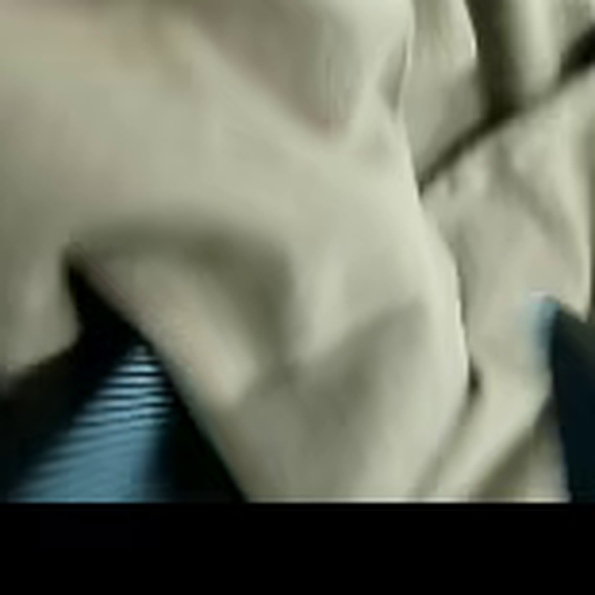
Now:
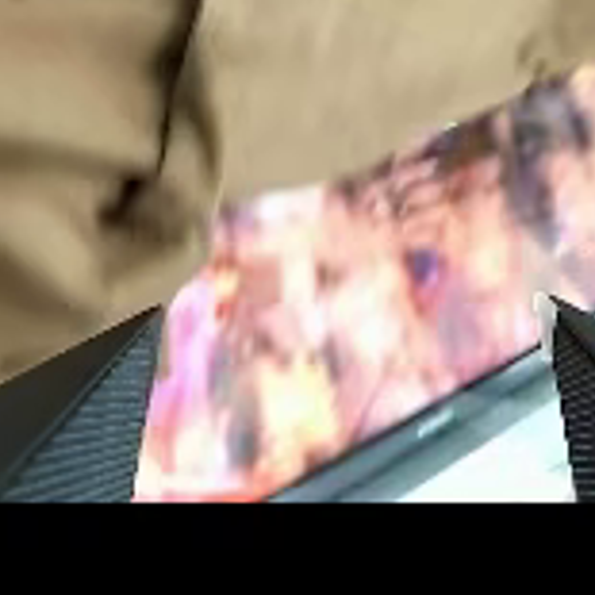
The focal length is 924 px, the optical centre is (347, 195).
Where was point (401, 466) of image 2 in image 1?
out of view
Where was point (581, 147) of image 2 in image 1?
out of view
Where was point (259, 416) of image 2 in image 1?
out of view
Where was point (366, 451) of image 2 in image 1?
out of view
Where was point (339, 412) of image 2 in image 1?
out of view
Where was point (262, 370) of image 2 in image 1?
out of view
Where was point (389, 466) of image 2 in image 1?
out of view
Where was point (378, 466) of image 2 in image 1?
out of view
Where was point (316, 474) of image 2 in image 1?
out of view
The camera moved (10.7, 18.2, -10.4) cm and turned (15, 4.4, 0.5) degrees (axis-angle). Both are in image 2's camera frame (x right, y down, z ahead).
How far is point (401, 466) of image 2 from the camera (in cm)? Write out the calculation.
Match in image 1: out of view, so can't triangulate
Depth ≈ 47.2 cm
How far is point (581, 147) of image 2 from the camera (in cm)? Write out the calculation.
Match in image 1: out of view, so can't triangulate
Depth ≈ 59.7 cm
